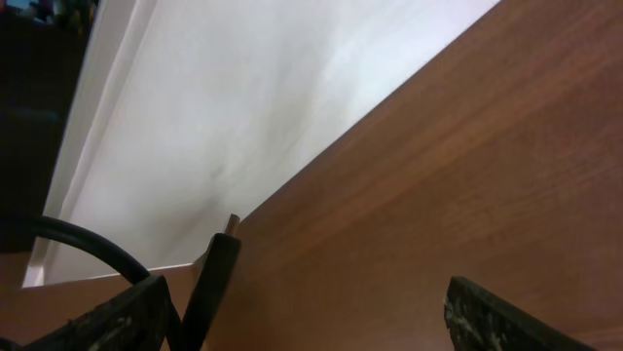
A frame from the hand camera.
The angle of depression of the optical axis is 45°.
